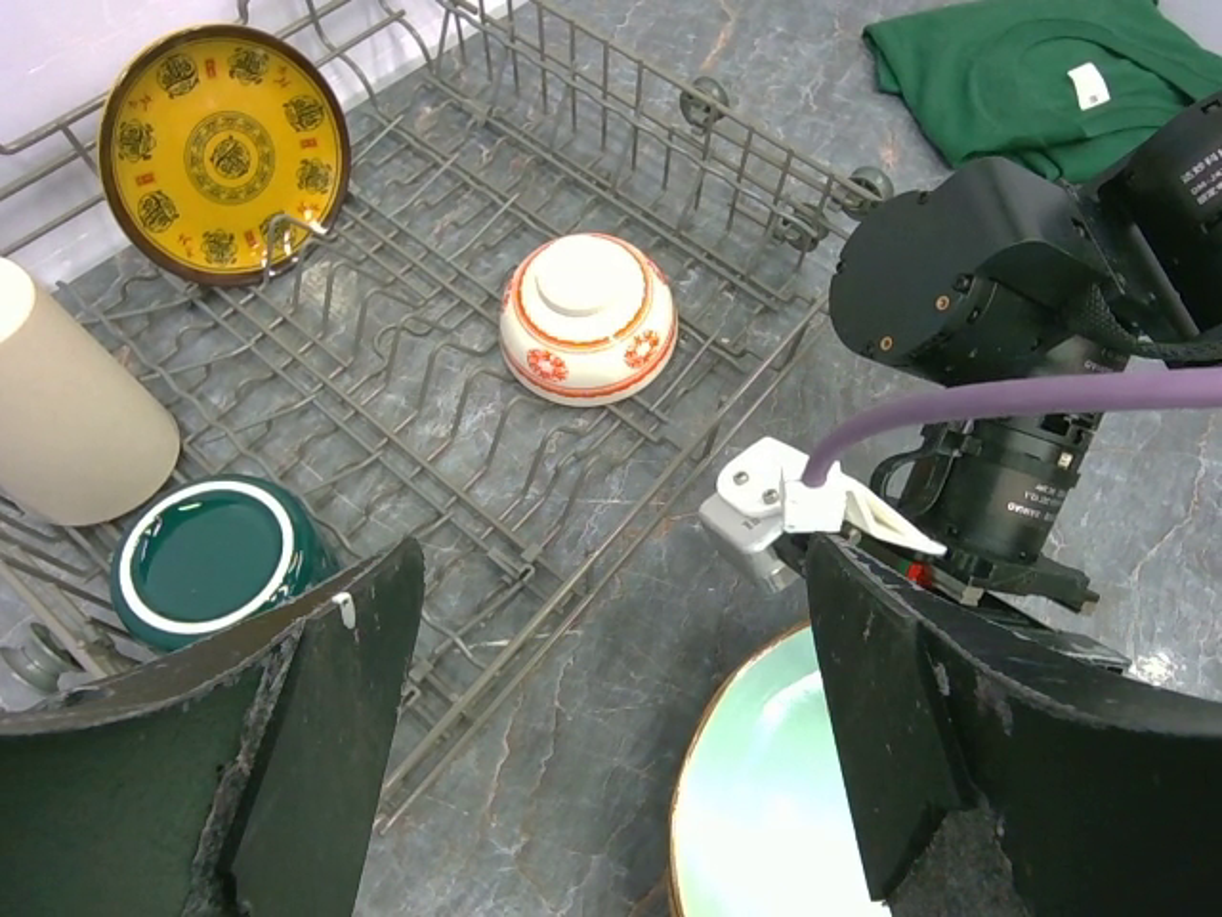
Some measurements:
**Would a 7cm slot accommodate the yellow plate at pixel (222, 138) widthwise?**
Nope.

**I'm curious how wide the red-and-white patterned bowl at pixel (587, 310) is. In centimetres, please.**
It measures about 10.5cm.

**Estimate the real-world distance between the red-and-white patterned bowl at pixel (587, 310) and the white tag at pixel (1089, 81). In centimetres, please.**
About 48.6cm apart.

